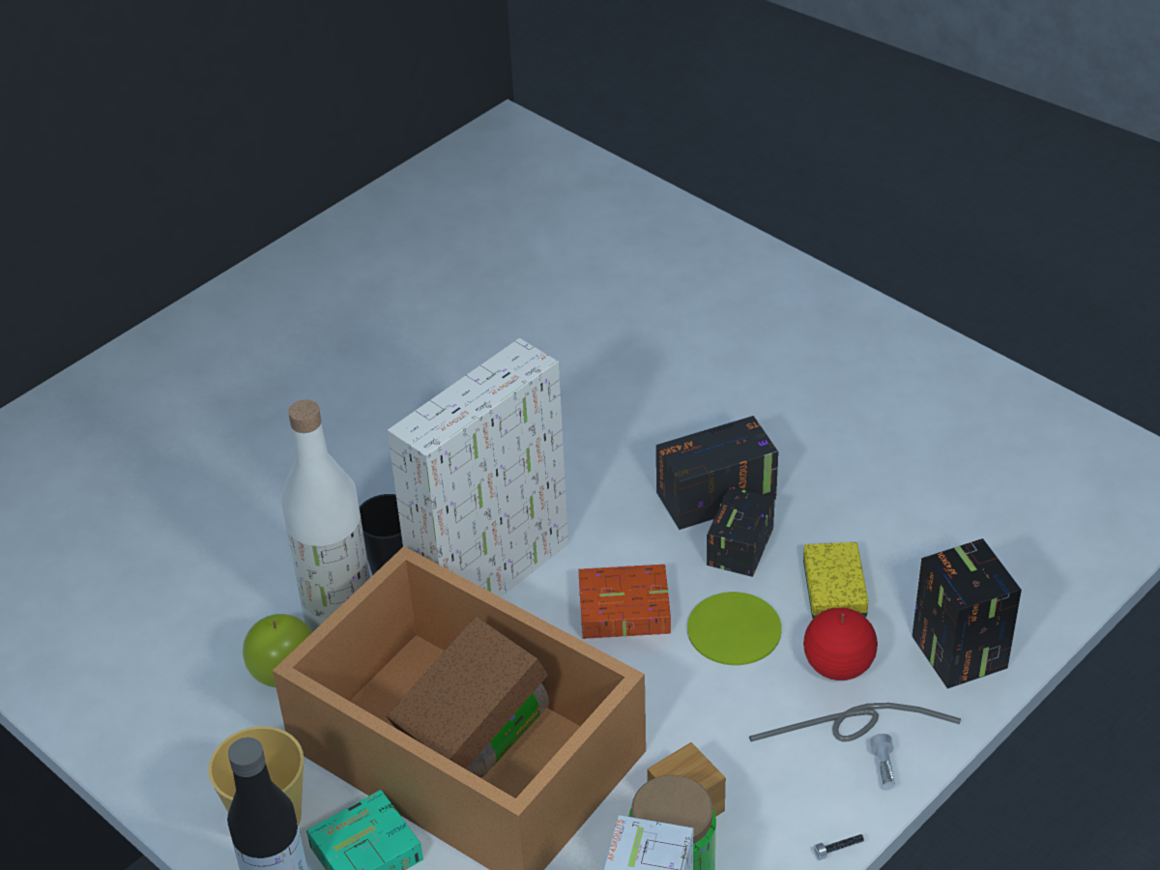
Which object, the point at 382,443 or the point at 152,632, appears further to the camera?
the point at 382,443

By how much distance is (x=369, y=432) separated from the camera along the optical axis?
7.687ft

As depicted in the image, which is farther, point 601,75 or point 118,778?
point 601,75

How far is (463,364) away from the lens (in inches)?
95.48

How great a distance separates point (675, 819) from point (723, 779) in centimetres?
11.2

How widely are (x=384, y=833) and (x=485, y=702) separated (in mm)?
158

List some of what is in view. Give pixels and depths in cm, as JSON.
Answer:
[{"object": "coaster", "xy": [734, 628], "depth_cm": 209.8}]

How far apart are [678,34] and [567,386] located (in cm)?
244.6

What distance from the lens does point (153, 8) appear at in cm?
228.5

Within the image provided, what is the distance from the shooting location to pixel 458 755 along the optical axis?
74.03 inches

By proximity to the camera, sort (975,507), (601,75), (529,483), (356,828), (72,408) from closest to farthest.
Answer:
(356,828) < (529,483) < (975,507) < (72,408) < (601,75)

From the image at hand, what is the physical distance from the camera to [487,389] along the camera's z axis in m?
1.987

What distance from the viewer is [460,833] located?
188.6 cm

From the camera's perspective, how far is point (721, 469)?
7.122 ft

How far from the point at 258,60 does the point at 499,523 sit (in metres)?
0.735

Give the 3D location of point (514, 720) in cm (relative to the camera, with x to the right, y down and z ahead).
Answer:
(-6.4, 28.1, 195.7)

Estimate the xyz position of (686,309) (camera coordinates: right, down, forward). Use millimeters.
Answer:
(134, -156, 2487)

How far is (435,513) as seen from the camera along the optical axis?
197.8 cm
